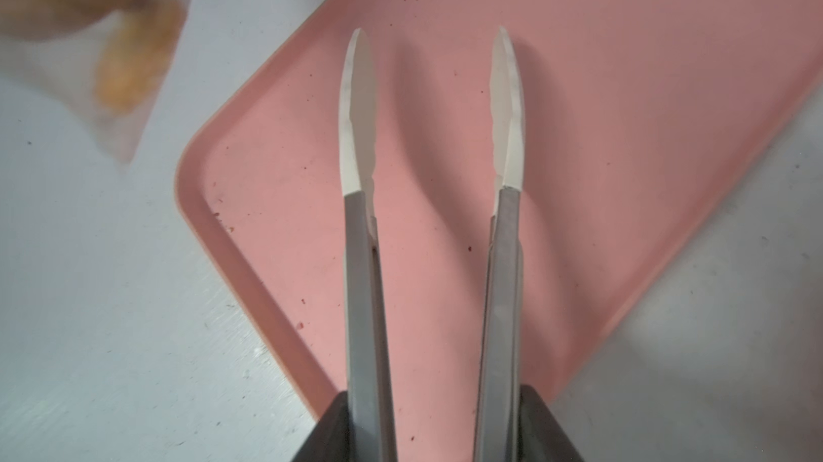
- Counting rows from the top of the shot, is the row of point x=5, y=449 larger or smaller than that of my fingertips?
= larger
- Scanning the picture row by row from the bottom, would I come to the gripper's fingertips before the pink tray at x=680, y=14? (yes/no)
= yes
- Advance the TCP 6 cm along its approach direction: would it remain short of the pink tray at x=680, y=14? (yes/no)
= yes
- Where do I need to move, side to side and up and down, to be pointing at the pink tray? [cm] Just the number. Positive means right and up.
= (13.0, 9.6)
